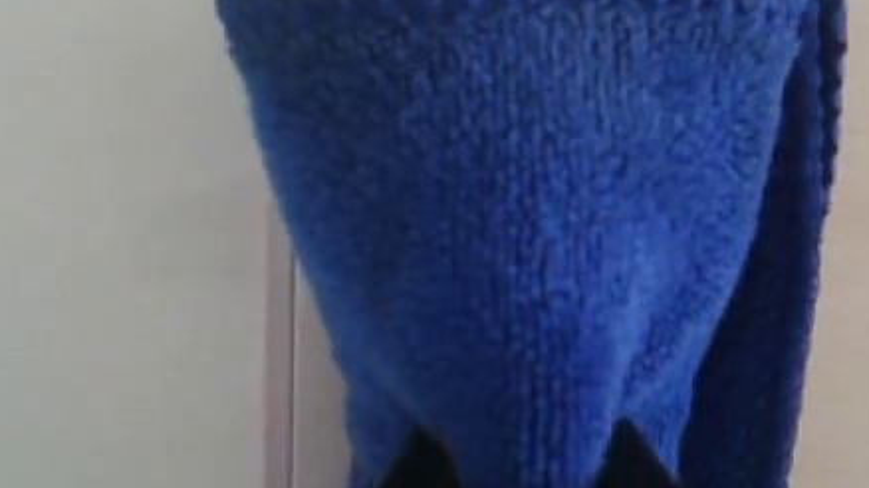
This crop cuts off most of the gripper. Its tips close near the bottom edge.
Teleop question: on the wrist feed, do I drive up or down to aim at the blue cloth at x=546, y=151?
up
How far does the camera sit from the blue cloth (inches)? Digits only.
3.7
